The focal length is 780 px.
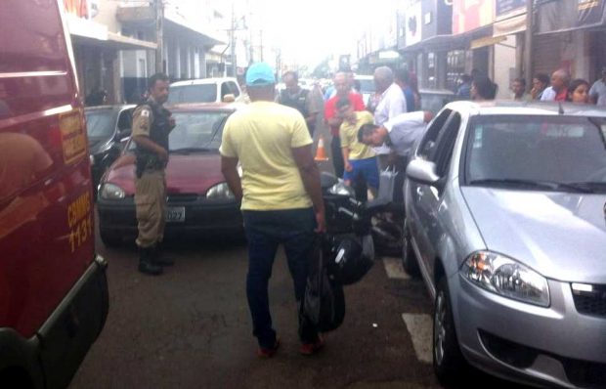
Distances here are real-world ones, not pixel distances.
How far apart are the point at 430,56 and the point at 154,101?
32.5 meters

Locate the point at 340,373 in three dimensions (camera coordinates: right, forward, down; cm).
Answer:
(23, 466, 108)

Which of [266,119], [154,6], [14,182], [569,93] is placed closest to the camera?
[14,182]

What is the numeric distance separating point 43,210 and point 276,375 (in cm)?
202

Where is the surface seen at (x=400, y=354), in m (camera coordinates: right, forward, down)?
(0.62, 4.97, 1.02)

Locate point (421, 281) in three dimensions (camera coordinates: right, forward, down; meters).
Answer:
(1.03, 6.73, 0.76)

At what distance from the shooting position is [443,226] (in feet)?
15.2

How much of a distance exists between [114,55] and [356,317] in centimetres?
2413

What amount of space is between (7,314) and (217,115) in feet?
22.1

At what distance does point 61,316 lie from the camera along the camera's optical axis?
3.29m

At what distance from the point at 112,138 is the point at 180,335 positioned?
712 cm

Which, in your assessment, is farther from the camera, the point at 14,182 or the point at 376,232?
the point at 376,232

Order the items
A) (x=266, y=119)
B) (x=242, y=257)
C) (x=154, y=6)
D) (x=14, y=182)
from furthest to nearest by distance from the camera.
(x=154, y=6)
(x=242, y=257)
(x=266, y=119)
(x=14, y=182)

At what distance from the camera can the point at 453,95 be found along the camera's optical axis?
1505 cm

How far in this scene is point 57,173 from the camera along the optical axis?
3.39m

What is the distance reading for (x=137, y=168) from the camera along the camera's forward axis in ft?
22.8

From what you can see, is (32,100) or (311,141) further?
(311,141)

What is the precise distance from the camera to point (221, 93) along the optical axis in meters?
17.7

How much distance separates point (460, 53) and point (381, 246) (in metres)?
24.1

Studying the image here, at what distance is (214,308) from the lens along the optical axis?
6.00m

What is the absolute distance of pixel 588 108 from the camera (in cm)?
553

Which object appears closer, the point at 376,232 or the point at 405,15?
the point at 376,232

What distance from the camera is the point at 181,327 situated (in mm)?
5547
